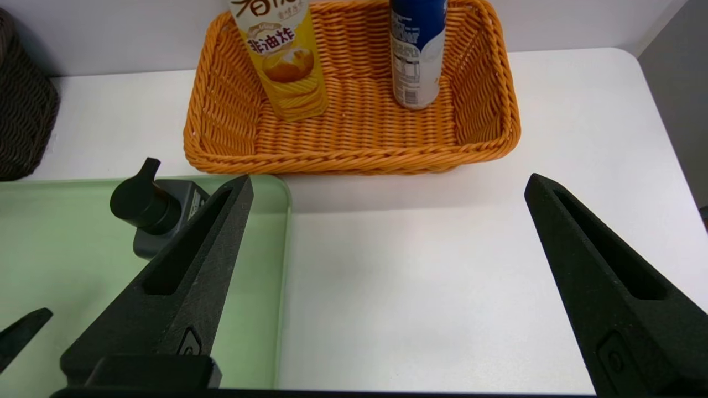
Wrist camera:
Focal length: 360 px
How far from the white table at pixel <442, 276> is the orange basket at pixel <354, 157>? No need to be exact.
Around 14 cm.
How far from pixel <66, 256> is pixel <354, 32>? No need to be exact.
Around 39 cm.
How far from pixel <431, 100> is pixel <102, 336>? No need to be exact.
Around 37 cm.
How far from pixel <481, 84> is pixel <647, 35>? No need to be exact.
Around 25 cm.
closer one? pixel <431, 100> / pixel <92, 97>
Pixel <431, 100>.
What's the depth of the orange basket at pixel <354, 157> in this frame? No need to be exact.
Around 30 cm.
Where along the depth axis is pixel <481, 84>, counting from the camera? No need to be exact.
Around 35 cm.
